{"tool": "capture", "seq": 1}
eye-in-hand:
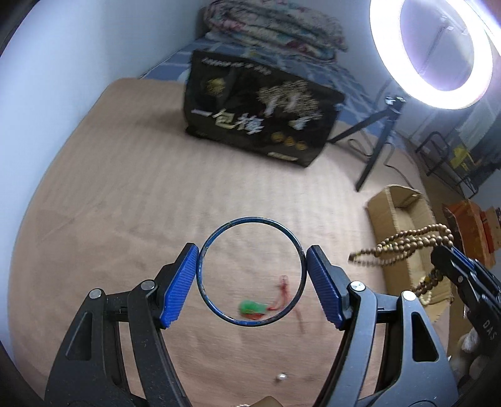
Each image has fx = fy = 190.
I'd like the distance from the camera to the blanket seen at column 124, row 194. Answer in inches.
~8.8 in.
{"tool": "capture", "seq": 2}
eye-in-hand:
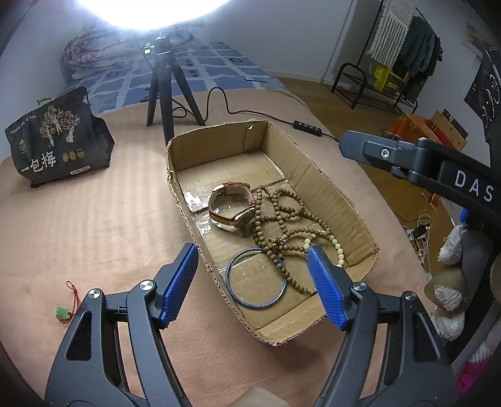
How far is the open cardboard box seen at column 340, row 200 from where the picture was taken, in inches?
~8.9 in.
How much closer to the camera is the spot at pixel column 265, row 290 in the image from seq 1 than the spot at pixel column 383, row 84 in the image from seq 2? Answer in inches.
44.8 in.
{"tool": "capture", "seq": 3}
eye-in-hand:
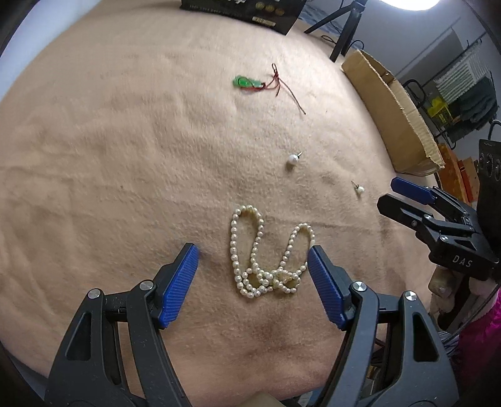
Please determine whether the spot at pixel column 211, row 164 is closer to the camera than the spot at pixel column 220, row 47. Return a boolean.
True
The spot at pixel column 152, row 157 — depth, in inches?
~4.9 in.
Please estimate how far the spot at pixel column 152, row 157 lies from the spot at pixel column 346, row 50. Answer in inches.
~20.9 in.
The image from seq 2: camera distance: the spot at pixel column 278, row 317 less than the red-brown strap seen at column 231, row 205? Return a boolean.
True
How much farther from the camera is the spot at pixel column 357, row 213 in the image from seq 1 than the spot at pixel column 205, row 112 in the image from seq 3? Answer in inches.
6.1 in.
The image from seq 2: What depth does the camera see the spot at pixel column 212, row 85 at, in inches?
~20.0 in.
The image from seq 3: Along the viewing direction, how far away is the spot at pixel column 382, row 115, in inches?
~9.4 in.
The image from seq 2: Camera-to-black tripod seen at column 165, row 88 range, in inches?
~9.2 in.
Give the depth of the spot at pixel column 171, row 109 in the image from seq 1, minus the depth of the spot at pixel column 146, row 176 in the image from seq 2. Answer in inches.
2.7 in.
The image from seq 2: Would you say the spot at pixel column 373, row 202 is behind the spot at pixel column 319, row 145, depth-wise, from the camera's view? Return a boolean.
False
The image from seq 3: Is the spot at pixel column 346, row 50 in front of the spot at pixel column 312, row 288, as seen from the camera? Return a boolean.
False
